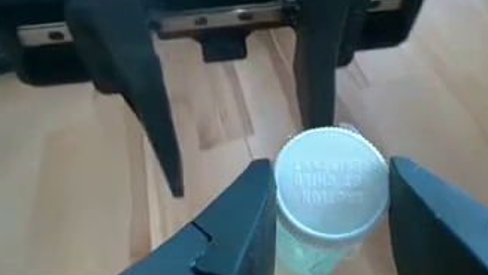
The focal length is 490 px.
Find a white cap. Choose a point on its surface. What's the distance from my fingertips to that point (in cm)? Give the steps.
Where the fingertips would meet: at (336, 178), depth ≈ 10.9 cm
White cap: at (330, 163), depth ≈ 10.7 cm
Ahead = object depth − fingertip depth = 10.7 − 10.9 = -0.2 cm
Right of the fingertips ≈ -0.1 cm
Down from the fingertips ≈ -0.4 cm
Straight-line distance = √(ahead² + right² + down²) = √((-0.2)² + (-0.1)² + (-0.4)²) = 0.5 cm
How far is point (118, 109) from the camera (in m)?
0.423
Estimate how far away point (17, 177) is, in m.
0.387
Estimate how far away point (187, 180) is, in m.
0.359
